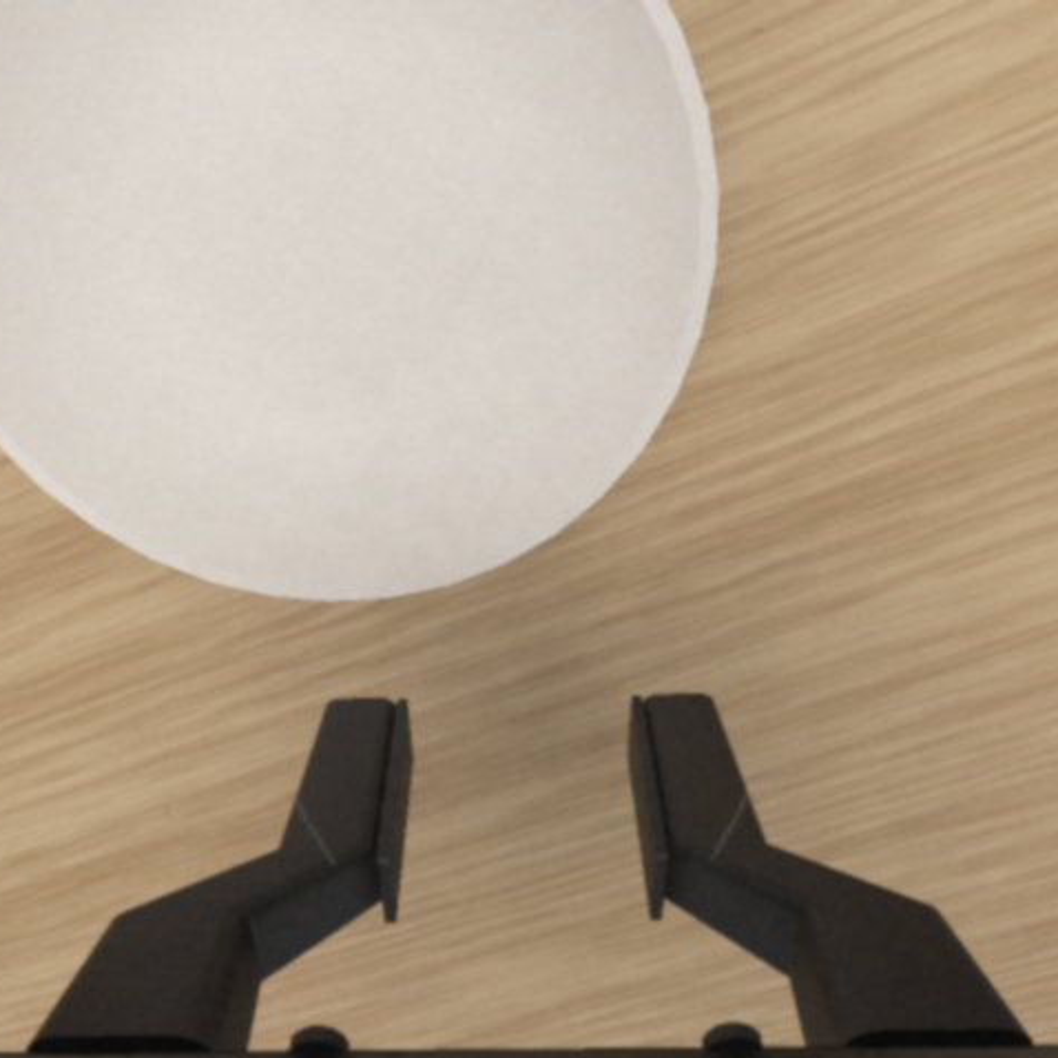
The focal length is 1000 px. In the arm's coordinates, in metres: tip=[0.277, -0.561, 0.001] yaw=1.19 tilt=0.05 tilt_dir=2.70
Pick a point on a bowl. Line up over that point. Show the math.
Bowl: at (304, 264)
Where the gripper would land: (513, 468)
Offset right in the image ≈ -0.040 m
Offset up in the image ≈ 0.039 m
Image right, in the arm's axes = (cos(yaw), sin(yaw)) = (cos(1.19), sin(1.19)) = (0.372, 0.928)
Image up, in the arm's axes = (-sin(yaw), cos(yaw)) = (-0.928, 0.372)
Move = offset right × image right + offset up × image up = -0.040 × (0.372, 0.928) + 0.039 × (-0.928, 0.372) = (-0.051, -0.023) m
New position = tip + move = (0.277, -0.561) + (-0.051, -0.023) = (0.226, -0.584) m
Distance to move = √((-0.051)² + (-0.023)²) = 0.056 m
Lined up before the move (within 0.02 m)? 0.056 ≥ 0.02, so no
